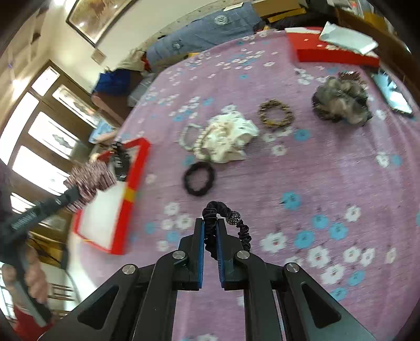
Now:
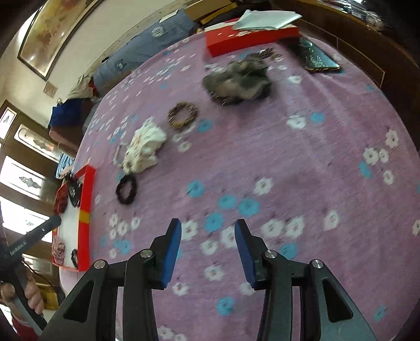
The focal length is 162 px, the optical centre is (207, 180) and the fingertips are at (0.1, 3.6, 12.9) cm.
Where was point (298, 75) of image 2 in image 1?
[382, 111]
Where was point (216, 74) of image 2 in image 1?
[328, 88]
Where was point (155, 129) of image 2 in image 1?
[245, 121]
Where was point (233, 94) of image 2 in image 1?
[341, 114]
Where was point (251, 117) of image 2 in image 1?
[347, 141]
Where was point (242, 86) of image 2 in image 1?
[352, 110]
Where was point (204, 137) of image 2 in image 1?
[301, 147]
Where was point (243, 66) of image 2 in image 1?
[347, 87]
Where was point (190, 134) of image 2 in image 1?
[285, 139]
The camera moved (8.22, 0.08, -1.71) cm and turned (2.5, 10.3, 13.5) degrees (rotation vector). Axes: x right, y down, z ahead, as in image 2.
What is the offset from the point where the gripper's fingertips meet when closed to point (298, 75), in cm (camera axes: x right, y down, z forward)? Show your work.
Same point in image 1: (382, 111)
Lens distortion: too large to triangulate
Estimated depth ≈ 19.1 cm
Right of the camera ≈ 14.8 cm
Down from the camera ≈ -17.2 cm
From the fingertips = (right, down, depth) - fingertips = (14.8, -17.2, 19.1) - (0.1, 3.6, 12.9) = (14.7, -20.8, 6.2) cm
Would the fingertips close on that exact spot? no
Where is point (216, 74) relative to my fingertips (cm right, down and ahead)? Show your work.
Same point in image 1: (328, 88)
Lens distortion: too large to triangulate
Estimated depth ≈ 17.5 cm
Right of the camera ≈ 1.2 cm
Down from the camera ≈ -13.7 cm
From the fingertips = (right, down, depth) - fingertips = (1.2, -13.7, 17.5) - (0.1, 3.6, 12.9) = (1.1, -17.3, 4.6) cm
Would the fingertips close on that exact spot? no
